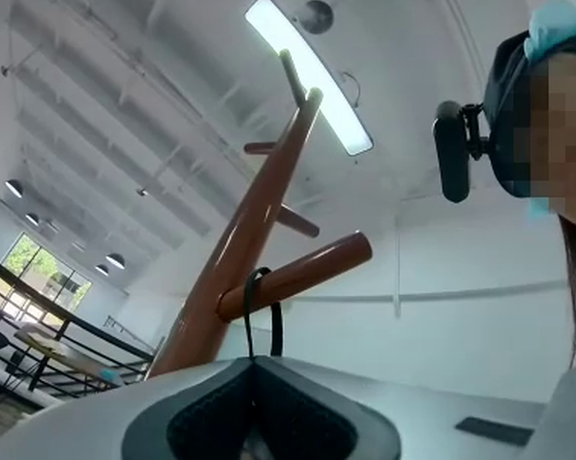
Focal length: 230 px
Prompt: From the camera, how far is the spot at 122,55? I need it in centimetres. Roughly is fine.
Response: 169 cm

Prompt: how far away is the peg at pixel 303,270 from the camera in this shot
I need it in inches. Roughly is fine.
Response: 5 in

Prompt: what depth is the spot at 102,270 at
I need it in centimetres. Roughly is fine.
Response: 425 cm

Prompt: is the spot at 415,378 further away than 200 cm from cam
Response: no

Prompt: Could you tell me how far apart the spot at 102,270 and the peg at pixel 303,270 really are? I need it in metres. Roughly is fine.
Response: 6.05 m

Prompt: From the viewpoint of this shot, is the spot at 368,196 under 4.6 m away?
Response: yes

